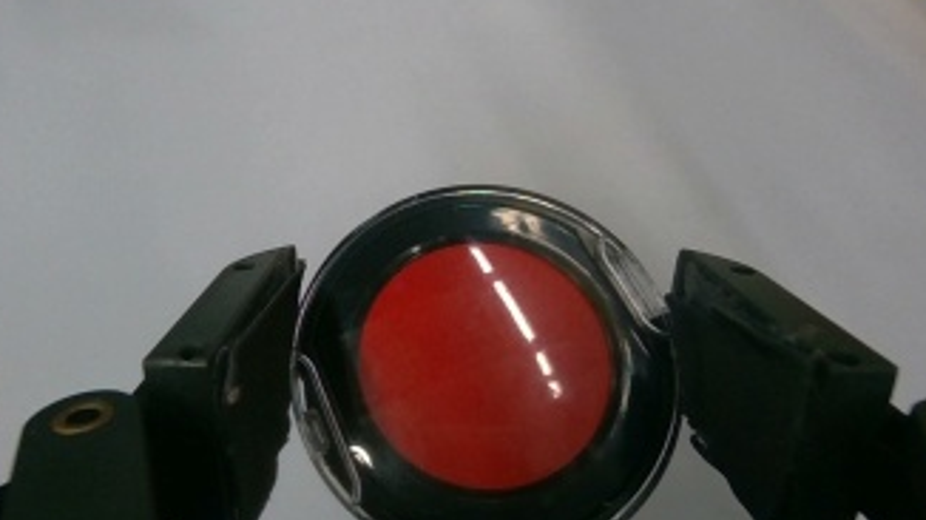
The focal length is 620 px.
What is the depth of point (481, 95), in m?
0.217
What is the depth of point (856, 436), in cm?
6.5
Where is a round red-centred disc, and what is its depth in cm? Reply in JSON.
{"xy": [487, 365], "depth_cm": 8.1}
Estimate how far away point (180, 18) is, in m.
0.238
